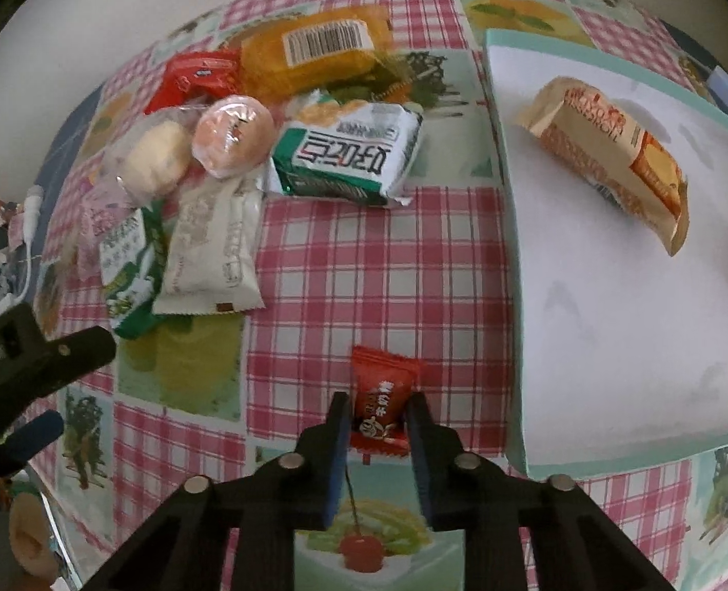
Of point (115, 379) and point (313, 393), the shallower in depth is point (313, 393).
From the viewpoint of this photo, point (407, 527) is 4.4 inches away.
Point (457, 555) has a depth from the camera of 3.9 inches.
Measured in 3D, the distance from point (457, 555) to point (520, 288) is 4.6 inches.
